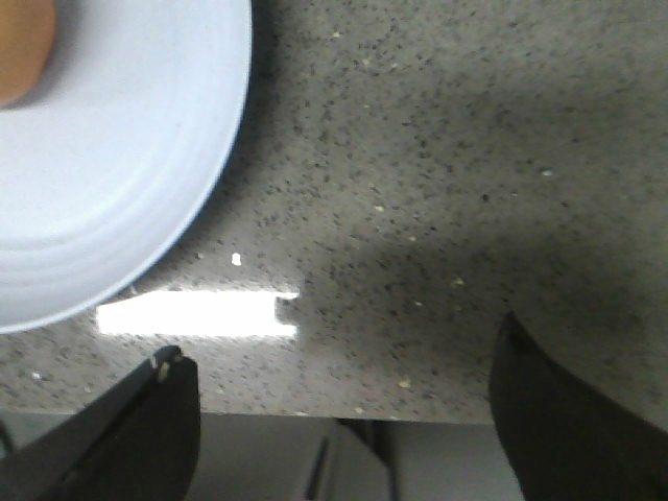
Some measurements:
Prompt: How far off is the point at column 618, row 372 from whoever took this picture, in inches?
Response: 8.1 inches from the camera.

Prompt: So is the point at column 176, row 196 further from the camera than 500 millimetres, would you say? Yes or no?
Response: No

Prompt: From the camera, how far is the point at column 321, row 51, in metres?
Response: Roughly 0.219 metres.

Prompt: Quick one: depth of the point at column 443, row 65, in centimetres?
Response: Depth: 21.4 centimetres.

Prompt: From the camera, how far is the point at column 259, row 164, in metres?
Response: 0.221 metres, roughly.

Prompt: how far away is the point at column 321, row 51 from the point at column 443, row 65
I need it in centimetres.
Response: It comes to 5.1 centimetres.

